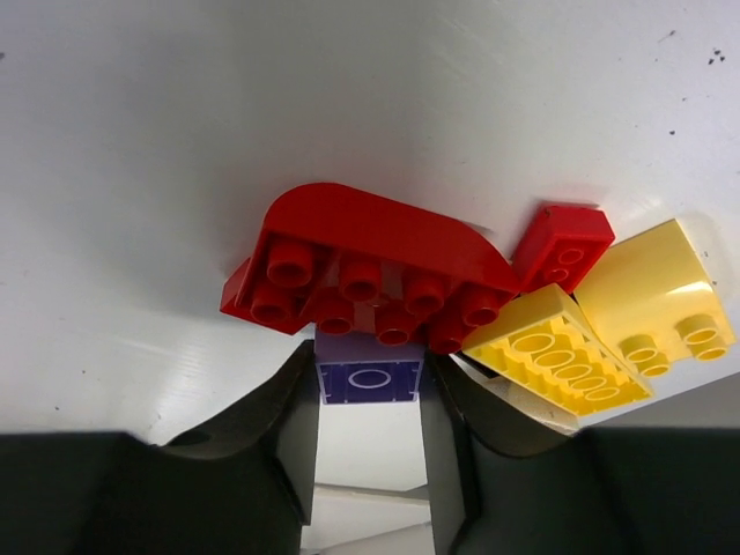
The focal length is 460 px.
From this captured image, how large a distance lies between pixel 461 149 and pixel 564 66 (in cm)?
2.4

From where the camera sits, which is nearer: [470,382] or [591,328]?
[470,382]

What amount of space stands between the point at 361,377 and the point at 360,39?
0.096 m

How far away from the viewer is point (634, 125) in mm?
94

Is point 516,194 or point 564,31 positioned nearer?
point 564,31

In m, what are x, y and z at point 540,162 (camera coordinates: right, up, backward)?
(0.036, 0.027, -0.100)

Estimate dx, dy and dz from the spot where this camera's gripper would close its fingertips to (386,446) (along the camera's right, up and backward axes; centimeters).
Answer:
(0.8, -7.7, -12.3)

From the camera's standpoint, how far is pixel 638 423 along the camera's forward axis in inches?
9.55

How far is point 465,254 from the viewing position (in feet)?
0.356

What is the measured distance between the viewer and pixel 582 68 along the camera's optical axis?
0.272ft

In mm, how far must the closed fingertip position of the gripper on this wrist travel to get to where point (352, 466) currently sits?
185

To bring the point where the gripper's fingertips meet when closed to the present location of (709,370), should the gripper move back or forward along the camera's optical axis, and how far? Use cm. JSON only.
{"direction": "forward", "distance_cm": 5.4}

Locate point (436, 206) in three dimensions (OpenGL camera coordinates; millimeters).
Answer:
(14, 19, -110)

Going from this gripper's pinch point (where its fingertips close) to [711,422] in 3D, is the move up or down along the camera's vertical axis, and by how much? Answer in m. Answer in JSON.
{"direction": "down", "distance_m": 0.054}

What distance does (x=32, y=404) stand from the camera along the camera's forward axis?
7.66 inches

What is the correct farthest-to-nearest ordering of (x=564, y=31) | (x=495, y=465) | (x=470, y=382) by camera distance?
(x=470, y=382), (x=564, y=31), (x=495, y=465)

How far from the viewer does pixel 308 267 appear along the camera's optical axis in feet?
0.307

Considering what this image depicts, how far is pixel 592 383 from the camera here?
16.2 centimetres

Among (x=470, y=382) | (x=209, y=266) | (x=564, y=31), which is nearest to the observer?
(x=564, y=31)

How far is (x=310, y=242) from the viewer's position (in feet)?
0.311

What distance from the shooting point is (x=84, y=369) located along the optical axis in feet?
0.559

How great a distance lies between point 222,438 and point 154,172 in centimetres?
6.0

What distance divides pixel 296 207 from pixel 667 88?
0.251 ft

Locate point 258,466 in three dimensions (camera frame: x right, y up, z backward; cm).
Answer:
(-1.6, -2.4, -5.9)

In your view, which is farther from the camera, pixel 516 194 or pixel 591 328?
pixel 591 328

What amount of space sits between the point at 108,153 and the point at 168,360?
0.315ft
